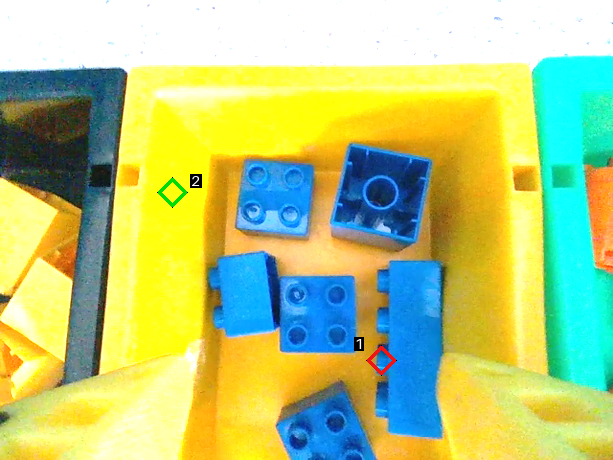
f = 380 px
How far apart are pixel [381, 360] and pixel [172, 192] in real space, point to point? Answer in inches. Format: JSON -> {"value_in": 3.8}
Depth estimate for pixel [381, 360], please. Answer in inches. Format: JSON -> {"value_in": 5.6}
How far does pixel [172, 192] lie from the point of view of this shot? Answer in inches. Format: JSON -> {"value_in": 4.9}
